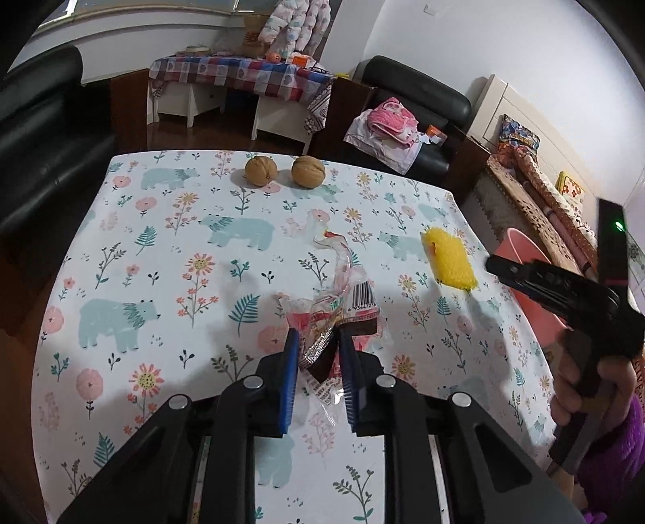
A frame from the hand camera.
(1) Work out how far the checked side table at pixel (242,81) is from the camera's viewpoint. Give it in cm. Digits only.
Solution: 104.3
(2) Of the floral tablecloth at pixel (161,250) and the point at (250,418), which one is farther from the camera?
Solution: floral tablecloth at pixel (161,250)
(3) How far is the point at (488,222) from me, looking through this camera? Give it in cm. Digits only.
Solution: 96.9
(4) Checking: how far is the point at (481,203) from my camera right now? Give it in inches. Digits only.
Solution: 41.7
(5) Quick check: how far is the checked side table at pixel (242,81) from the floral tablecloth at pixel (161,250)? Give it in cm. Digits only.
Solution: 142.0
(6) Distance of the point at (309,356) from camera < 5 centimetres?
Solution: no
